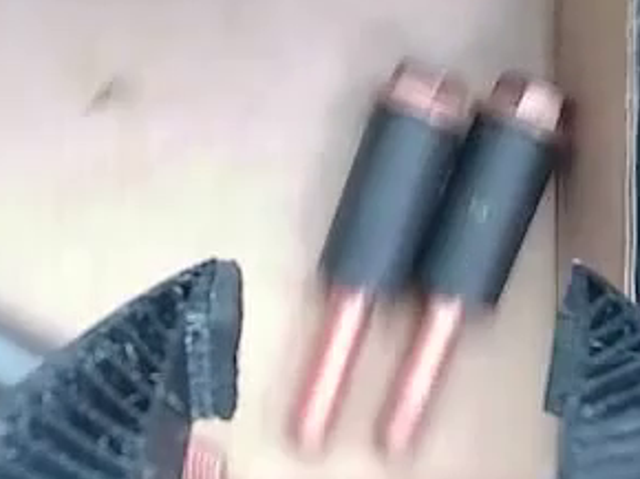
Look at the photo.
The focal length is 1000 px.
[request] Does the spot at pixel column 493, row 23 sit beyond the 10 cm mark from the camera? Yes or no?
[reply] Yes.
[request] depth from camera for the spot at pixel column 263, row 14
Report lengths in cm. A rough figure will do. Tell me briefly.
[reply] Estimated at 21 cm.
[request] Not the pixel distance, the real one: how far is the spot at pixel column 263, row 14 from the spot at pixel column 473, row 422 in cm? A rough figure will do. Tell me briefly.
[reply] It comes to 10 cm.
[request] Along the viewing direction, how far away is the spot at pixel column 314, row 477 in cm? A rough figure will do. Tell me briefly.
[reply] Its depth is about 22 cm.
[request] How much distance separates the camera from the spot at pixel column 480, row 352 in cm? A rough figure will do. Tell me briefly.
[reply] It's about 22 cm away.
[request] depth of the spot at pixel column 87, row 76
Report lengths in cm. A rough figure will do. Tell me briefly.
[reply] The depth is 21 cm.
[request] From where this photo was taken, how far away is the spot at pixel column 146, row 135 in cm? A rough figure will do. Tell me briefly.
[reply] Looks like 21 cm.
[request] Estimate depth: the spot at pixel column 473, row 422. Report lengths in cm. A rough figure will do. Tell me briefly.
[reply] I'd estimate 22 cm.
